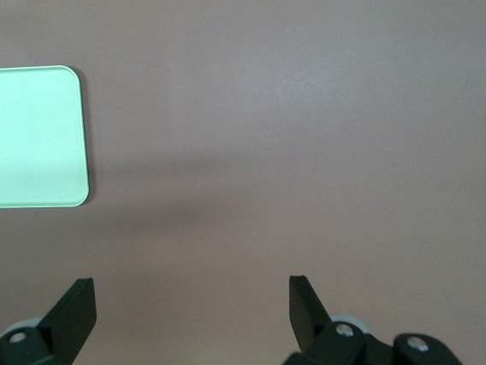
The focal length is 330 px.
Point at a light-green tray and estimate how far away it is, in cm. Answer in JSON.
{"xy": [11, 134], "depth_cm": 63.1}
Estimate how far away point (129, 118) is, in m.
0.616
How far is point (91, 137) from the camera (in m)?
0.626
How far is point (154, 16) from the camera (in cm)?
58.8
